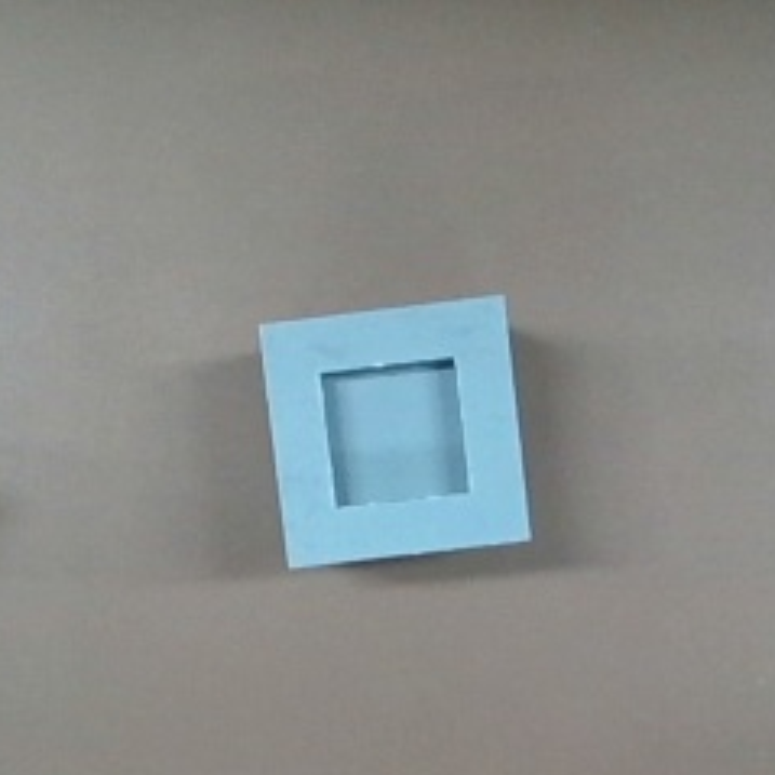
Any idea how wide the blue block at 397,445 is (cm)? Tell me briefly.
The real width of the blue block at 397,445 is roughly 9.0cm.
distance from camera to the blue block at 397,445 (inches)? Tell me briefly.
The blue block at 397,445 appears at a camera distance of 18.5in.
